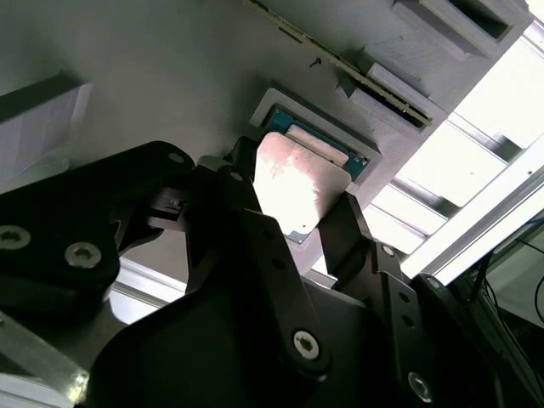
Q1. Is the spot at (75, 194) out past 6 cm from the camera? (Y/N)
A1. Y

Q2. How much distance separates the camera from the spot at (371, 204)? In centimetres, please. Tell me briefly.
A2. The camera sees the spot at (371, 204) at a depth of 18.2 cm.

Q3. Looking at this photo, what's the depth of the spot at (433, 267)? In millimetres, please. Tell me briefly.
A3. The depth of the spot at (433, 267) is 204 mm.

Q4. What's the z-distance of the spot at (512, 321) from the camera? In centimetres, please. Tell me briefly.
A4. Along the camera's viewing axis, the spot at (512, 321) is 134.0 cm out.

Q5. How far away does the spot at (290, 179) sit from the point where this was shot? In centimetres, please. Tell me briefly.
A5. The z-distance from the camera to the spot at (290, 179) is 14.8 cm.

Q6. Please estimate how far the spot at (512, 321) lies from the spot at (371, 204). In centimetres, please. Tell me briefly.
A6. As the crow flies, the spot at (512, 321) to the spot at (371, 204) is 155.6 cm.

